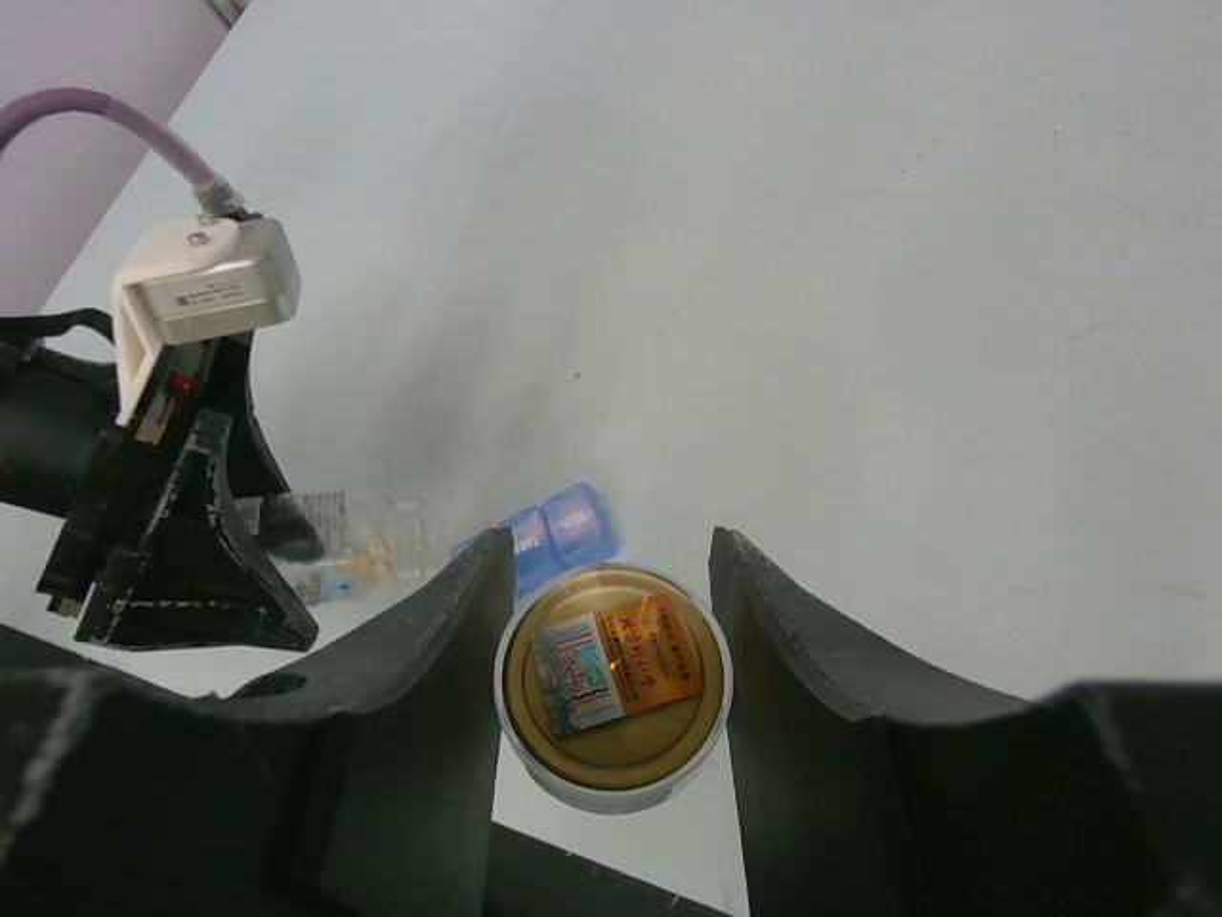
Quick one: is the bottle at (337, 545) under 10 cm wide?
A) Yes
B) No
A)
